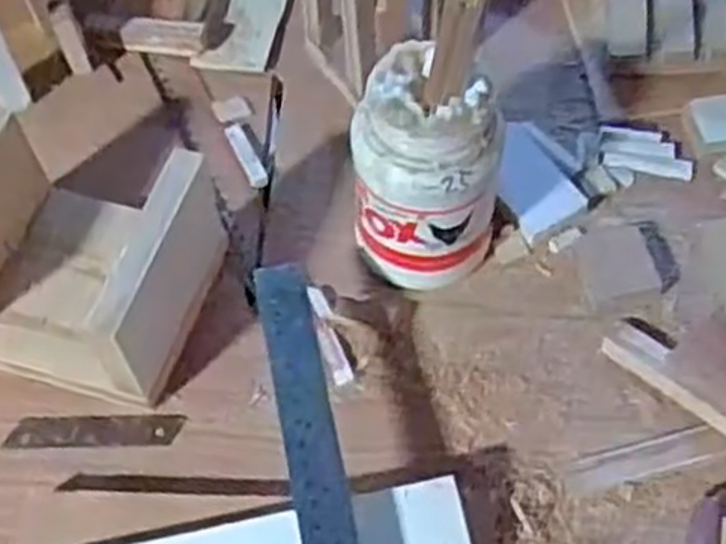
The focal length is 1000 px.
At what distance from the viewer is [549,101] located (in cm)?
65.2

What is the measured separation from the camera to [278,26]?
687 mm

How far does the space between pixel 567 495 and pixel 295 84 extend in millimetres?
320

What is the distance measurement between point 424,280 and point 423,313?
0.021 meters

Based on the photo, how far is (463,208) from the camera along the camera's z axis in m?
0.519

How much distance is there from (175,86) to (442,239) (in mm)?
240

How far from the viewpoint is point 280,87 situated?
664mm

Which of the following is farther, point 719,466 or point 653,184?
point 653,184

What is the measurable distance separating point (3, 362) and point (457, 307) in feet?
0.839

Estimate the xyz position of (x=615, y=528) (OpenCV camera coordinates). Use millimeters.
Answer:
(129, 131, 507)

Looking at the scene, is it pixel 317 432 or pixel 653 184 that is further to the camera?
pixel 653 184

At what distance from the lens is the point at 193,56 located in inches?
26.23

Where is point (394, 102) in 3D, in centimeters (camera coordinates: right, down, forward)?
(1.5, -8.2, 48.3)

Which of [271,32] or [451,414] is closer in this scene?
[451,414]

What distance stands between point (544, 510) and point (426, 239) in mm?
154

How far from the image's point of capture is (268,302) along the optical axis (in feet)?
1.689

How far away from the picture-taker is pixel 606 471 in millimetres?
519

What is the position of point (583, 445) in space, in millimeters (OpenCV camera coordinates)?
(118, 93, 528)

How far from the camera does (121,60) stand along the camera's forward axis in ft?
2.222

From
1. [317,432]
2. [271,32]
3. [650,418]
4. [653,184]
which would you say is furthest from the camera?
[271,32]

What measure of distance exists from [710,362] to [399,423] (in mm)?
173

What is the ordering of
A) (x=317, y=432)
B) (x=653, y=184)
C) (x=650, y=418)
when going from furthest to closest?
(x=653, y=184) → (x=650, y=418) → (x=317, y=432)

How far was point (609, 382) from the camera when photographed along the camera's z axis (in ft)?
1.795
